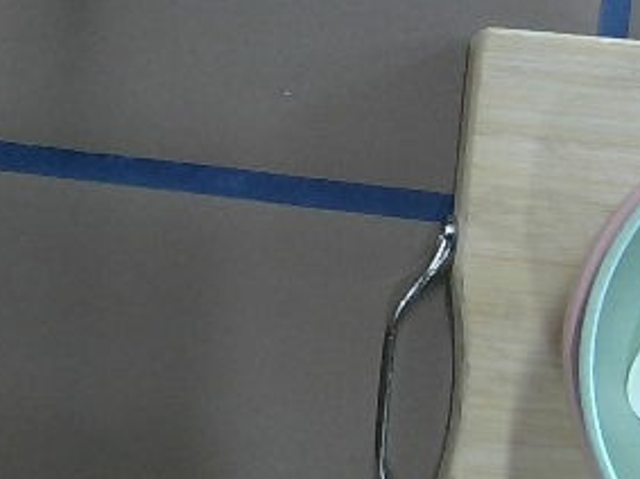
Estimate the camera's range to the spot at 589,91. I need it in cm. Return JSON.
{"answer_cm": 33.8}
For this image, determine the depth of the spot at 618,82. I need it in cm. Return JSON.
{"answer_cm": 33.8}
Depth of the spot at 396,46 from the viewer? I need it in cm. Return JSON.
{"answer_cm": 35.0}
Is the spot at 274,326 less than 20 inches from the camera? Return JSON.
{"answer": true}
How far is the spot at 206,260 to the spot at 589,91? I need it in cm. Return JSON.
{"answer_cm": 13.6}
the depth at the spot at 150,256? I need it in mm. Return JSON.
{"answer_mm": 350}
